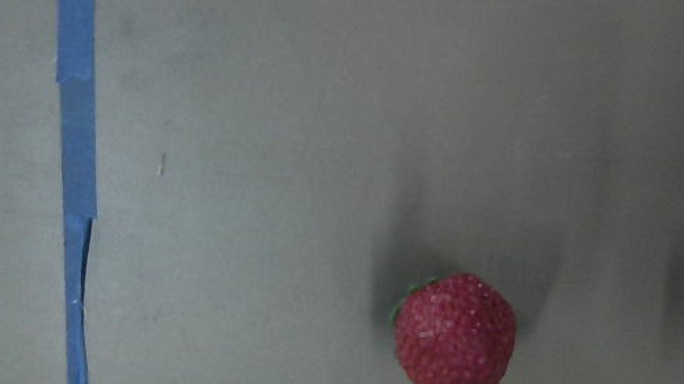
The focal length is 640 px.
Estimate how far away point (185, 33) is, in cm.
17.3
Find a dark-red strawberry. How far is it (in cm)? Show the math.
Position in the image: (454, 321)
Opposite edges: (397, 346), (516, 326)
Size in pixels = sqrt((516 - 397)**2 + (346 - 326)**2) = 121 px
Actual size ~ 3.1 cm
Distance = focal length * actual size / size in pixels = 640 * 3.1 / 121 = 16.4 cm
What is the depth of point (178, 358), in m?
0.194
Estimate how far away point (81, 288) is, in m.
0.191
